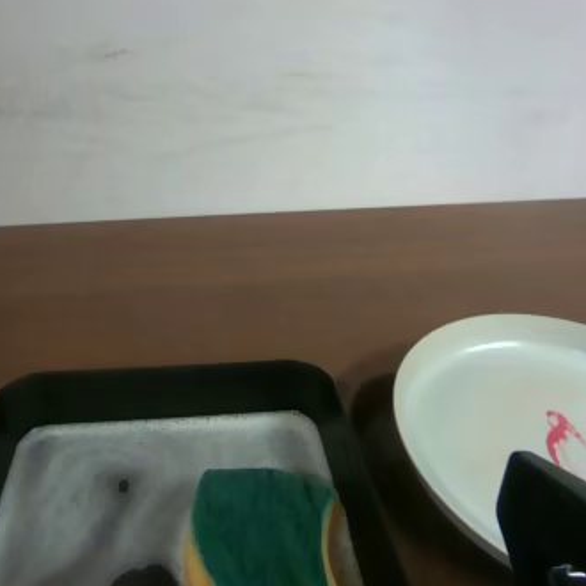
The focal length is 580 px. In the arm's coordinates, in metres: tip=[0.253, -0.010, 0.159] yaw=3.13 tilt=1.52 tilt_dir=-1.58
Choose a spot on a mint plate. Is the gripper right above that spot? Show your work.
Mint plate: at (574, 432)
Where the gripper would land: below the image
Gap right in the image ≈ 0.200 m
Gap up in the image ≈ 0.177 m
Image right, in the arm's axes = (cos(yaw), sin(yaw)) = (cos(3.13), sin(3.13)) = (-1.000, 0.012)
Image up, in the arm's axes = (-sin(yaw), cos(yaw)) = (-0.012, -1.000)
Move = gap right * image right + gap up * image up = 0.200 * (-1.000, 0.012) + 0.177 * (-0.012, -1.000) = (-0.202, -0.175) m
New position = tip + move = (0.253, -0.010) + (-0.202, -0.175) = (0.051, -0.185) m
Length of the move = sqrt((-0.202)^2 + (-0.175)^2) = 0.267 m
Lined up (within 0.02 m)? 0.267 >= 0.02, so no
